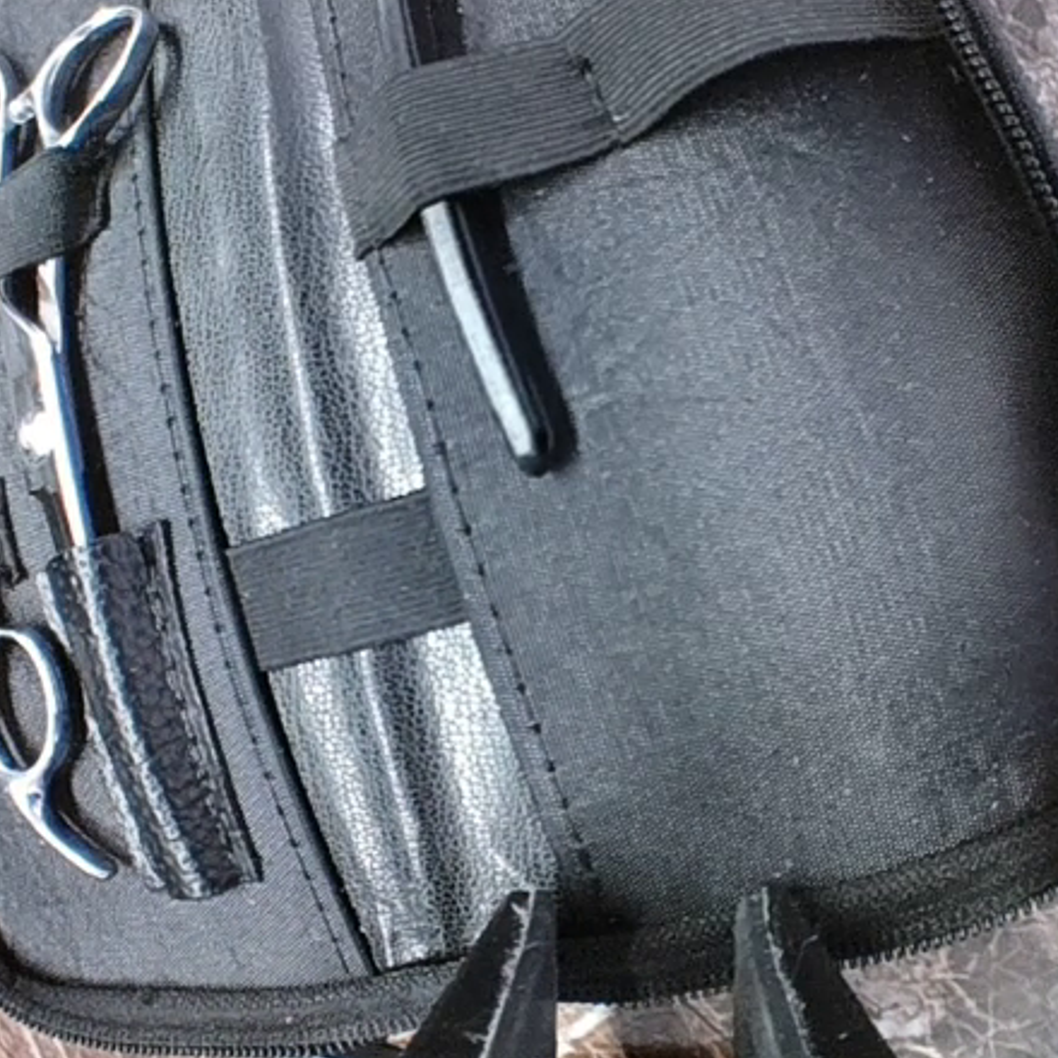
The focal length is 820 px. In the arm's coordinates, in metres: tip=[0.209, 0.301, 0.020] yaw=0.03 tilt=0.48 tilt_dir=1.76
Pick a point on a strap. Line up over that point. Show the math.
Strap: pixel (450, 128)
Where the gripper would land: (649, 913)
Gap right in the picture ≈ -0.023 m
Gap up in the picture ≈ 0.098 m
Picture right, in the arm's axes = (cos(yaw), sin(yaw)) = (cos(0.03), sin(0.03)) = (1.000, 0.030)
Picture up, in the arm's axes = (-sin(yaw), cos(yaw)) = (-0.030, 1.000)
Move = gap right · picture right + gap up · picture up = -0.023 · (1.000, 0.030) + 0.098 · (-0.030, 1.000) = (-0.026, 0.097) m
Target = tip + move = (0.209, 0.301) + (-0.026, 0.097) = (0.183, 0.398) m
Length of the move = √((-0.026)² + 0.097²) = 0.100 m
Lined up to begin with (within 0.02 m)? 0.100 ≥ 0.02, so no
